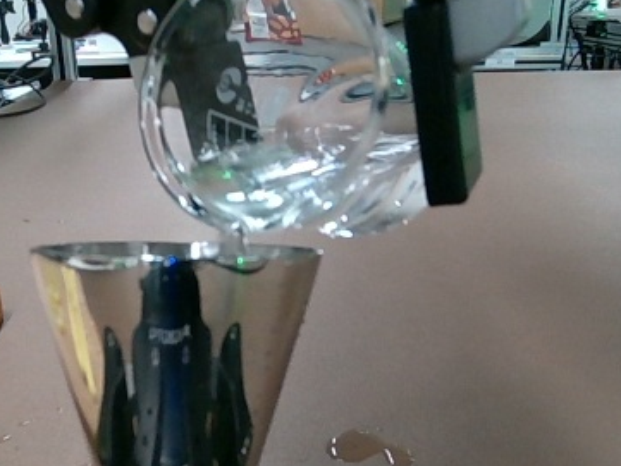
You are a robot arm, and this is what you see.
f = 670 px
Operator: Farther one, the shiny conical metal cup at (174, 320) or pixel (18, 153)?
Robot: pixel (18, 153)
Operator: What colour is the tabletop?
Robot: The tabletop is a pinkish brown.
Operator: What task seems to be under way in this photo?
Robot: Pouring a clear liquid
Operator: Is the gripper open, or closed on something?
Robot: The gripper is closed around a clear glass container.
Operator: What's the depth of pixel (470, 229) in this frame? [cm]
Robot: roughly 48.0 centimetres
